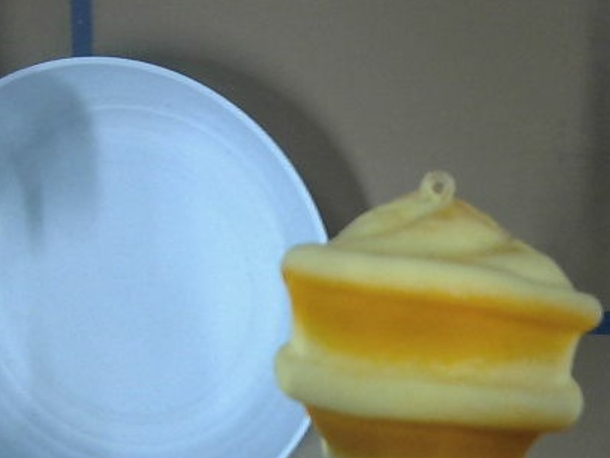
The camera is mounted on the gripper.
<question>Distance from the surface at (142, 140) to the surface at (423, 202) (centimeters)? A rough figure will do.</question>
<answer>About 21 cm apart.</answer>
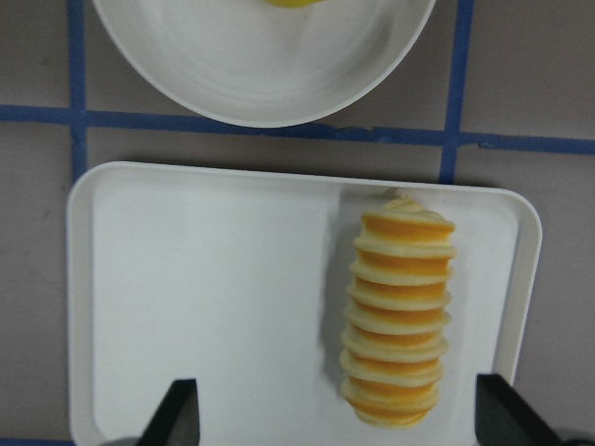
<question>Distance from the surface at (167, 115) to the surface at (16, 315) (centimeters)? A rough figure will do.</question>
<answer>About 18 cm apart.</answer>
